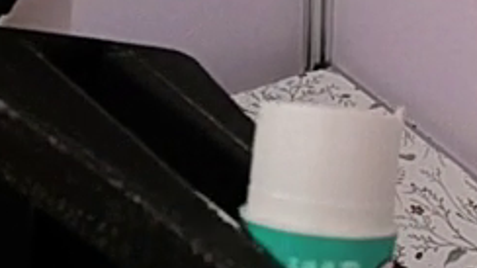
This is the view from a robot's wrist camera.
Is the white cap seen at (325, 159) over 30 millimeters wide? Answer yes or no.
No.
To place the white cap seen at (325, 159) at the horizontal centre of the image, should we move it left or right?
Left.
